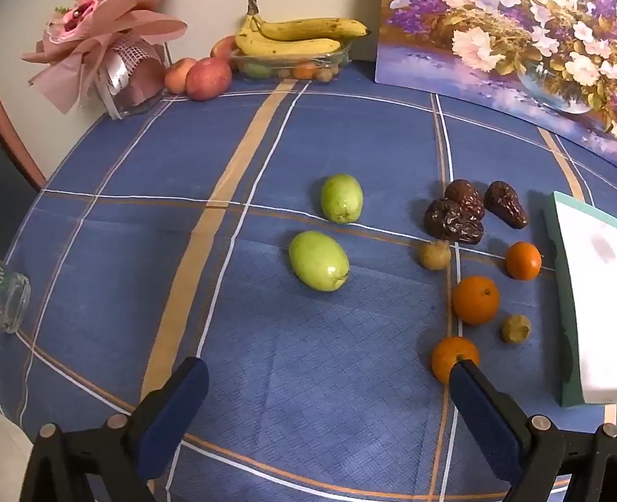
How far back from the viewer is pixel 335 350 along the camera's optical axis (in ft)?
0.666

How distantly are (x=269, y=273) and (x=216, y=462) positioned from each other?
158mm

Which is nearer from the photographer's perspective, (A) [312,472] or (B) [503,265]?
(A) [312,472]

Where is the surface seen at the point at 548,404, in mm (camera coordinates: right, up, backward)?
(205, -127, -156)

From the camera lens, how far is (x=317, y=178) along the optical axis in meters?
0.291

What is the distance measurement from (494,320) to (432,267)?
0.239 feet

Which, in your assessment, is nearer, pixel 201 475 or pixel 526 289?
pixel 201 475

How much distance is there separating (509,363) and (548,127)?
43.6 cm

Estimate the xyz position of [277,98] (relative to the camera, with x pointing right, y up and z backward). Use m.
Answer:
(-0.048, 0.224, -0.383)

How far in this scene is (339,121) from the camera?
34.1cm

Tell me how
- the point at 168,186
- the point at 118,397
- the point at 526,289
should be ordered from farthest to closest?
the point at 168,186 → the point at 526,289 → the point at 118,397

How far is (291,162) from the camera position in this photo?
307 mm

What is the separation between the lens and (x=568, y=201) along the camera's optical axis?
0.768ft

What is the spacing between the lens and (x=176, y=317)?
0.224 m

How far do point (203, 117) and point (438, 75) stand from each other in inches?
14.37

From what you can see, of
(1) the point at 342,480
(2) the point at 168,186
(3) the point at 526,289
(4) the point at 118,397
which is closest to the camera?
(1) the point at 342,480

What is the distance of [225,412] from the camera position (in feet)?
0.600

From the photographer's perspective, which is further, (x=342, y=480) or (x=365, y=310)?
(x=365, y=310)

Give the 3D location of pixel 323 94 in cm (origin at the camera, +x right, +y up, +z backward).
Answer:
(1.9, 23.0, -38.1)

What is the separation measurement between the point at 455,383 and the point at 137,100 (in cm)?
58.2

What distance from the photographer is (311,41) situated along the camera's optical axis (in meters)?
0.362

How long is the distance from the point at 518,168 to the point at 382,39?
0.273 metres

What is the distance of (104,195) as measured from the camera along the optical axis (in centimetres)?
31.6
